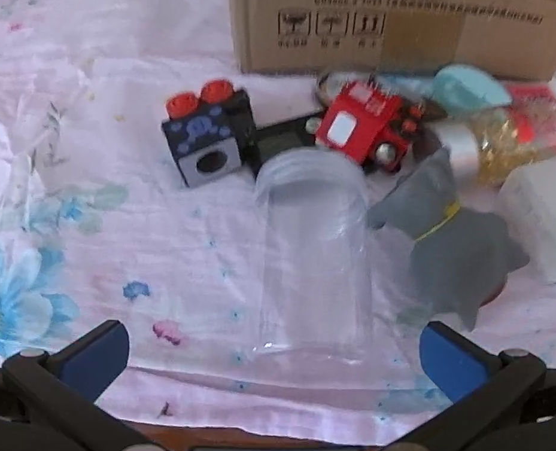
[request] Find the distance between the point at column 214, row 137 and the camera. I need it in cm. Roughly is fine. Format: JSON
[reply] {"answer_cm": 22}
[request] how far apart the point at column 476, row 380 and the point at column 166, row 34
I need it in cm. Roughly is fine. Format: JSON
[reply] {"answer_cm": 32}
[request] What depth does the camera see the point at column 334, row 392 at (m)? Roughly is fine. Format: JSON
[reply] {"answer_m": 0.18}
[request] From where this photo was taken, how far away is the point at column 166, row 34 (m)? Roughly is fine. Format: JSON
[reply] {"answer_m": 0.32}
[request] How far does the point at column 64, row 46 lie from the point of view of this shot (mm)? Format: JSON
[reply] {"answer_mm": 317}
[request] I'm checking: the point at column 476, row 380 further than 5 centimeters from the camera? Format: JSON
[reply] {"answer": true}
